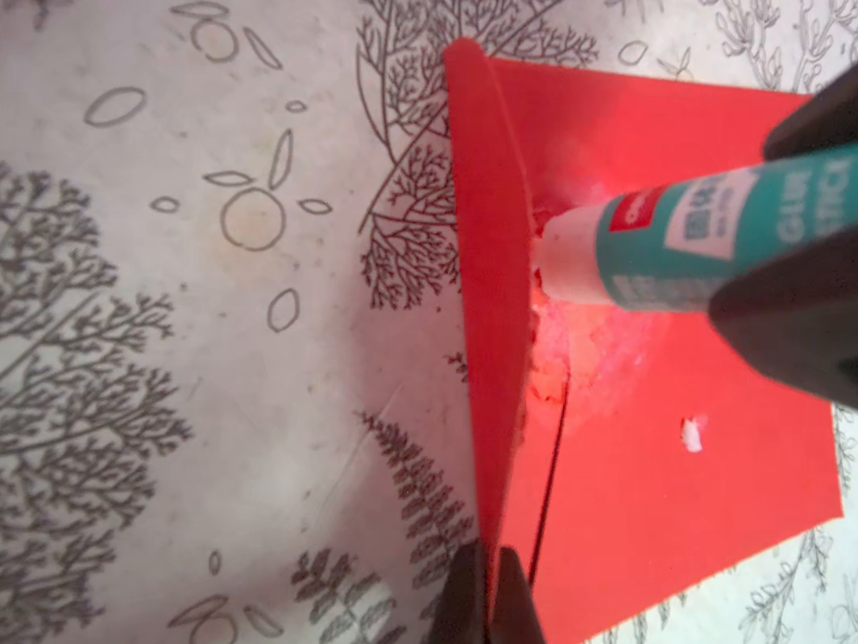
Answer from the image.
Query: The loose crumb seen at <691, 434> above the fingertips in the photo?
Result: Yes.
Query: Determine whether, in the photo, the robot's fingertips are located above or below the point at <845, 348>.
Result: In the photo, the robot's fingertips are below the point at <845, 348>.
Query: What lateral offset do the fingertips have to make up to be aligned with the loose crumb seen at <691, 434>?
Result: Roughly 1.7 in right for the loose crumb seen at <691, 434>.
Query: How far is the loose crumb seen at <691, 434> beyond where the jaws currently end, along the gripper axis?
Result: Roughly 1.2 in ahead of the tips.
